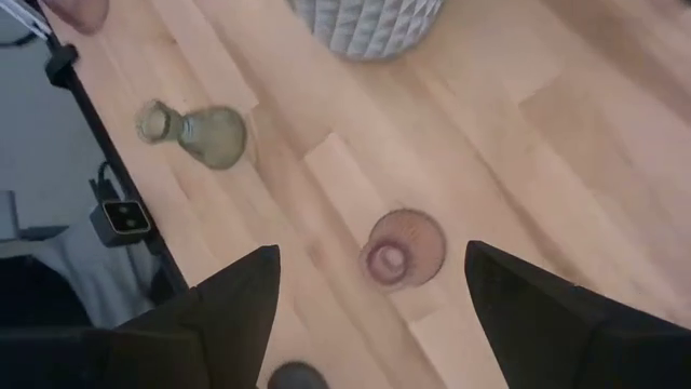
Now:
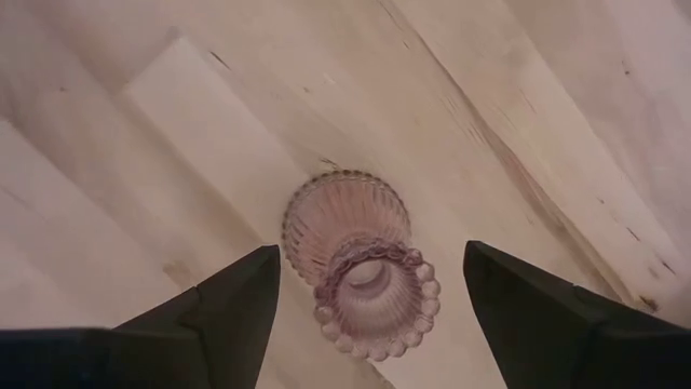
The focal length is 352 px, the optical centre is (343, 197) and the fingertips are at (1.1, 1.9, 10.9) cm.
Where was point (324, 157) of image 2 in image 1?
[399, 201]
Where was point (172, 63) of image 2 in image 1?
[327, 145]
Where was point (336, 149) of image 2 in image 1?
[406, 197]
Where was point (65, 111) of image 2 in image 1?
[277, 166]
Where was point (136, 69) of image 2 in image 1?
[310, 148]
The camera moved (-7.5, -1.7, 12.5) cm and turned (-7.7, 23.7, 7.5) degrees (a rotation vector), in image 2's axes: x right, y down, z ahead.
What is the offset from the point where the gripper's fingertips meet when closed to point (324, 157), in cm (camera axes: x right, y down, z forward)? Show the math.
Same point in image 1: (399, 201)
Lens distortion: small
Without the rotation = (399, 201) rotated by (7.7, -23.7, -7.5) degrees = (248, 155)
Parallax in x = 248 - 324 = -76 px
Pixels from centre = 248 - 343 = -95 px
Depth = (focal length * move right - pixels from centre * move ahead) / parallax = (352 * (-7.5) - (-95) * 12.5) / (-76) = (-2640 - (-1187.5)) / (-76) = -1452.5 / (-76) = 19.1 cm
Right of the camera = (x - centre x) * depth / focal length = (324 - 343) * 19.1 / 352 = -1.0 cm
Down from the camera = (y - centre y) * depth / focal length = (157 - 197) * 19.1 / 352 = -2.2 cm
From the fingertips = (right, down, depth) - fingertips = (-1.0, -2.2, 19.1) - (1.1, 1.9, 10.9) = (-2.1, -4.1, 8.2) cm
Between the fingers? no
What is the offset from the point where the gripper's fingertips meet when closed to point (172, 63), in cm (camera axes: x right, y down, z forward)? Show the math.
Same point in image 1: (327, 145)
Lens distortion: small
Without the rotation = (327, 145) rotated by (7.7, -23.7, -7.5) degrees = (154, 99)
Parallax in y = 99 - 63 = 36 px
Pixels from centre = 99 - 197 = -98 px
Depth = (focal length * move down - pixels from centre * move ahead) / parallax = (352 * (-1.7) - (-98) * 12.5) / 36 = (-598.4 - (-1225)) / 36 = 626.6 / 36 = 17.4 cm
Right of the camera = (x - centre x) * depth / focal length = (172 - 343) * 17.4 / 352 = -8.5 cm
Down from the camera = (y - centre y) * depth / focal length = (63 - 197) * 17.4 / 352 = -6.6 cm
From the fingertips = (right, down, depth) - fingertips = (-8.5, -6.6, 17.4) - (1.1, 1.9, 10.9) = (-9.6, -8.5, 6.5) cm
Between the fingers? no
